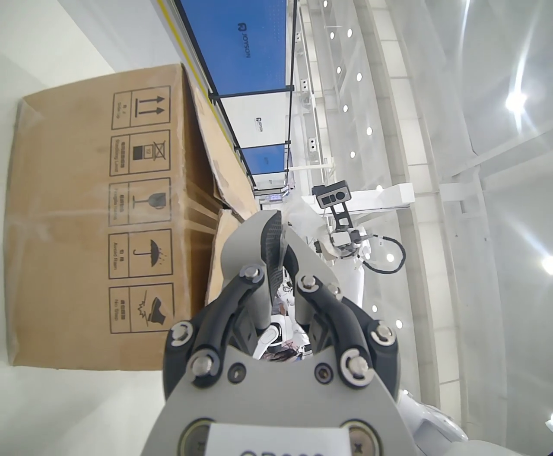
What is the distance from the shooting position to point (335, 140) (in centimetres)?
741.2

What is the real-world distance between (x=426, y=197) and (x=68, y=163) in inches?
248.22

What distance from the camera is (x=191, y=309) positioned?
146 millimetres

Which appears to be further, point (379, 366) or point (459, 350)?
point (459, 350)

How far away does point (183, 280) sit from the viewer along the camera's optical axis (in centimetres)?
14.5

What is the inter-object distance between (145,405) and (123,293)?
0.30 meters

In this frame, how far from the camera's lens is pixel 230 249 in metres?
0.11

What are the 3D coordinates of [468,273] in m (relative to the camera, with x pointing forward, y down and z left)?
(4.599, 1.056, -4.346)

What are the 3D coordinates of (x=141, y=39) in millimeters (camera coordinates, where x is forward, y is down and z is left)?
(1272, -1268, 949)

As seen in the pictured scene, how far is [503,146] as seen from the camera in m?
3.58

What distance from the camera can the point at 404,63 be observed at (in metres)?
5.38

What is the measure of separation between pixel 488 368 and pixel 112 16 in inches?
302.97

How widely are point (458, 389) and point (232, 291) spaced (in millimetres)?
7552

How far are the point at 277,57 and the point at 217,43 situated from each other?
2.213ft

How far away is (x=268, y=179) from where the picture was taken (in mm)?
5755

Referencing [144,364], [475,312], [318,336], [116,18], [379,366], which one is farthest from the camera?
[475,312]

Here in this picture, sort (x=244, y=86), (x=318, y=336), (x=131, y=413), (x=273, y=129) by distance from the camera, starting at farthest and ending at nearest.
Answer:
(x=273, y=129), (x=244, y=86), (x=131, y=413), (x=318, y=336)

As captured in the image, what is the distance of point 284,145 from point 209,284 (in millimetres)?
4558

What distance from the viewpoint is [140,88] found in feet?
0.53

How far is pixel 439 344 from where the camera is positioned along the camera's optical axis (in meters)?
4.79

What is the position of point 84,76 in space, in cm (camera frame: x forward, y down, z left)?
(23.4, -19.0, 24.8)

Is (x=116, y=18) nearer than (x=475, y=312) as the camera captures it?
Yes
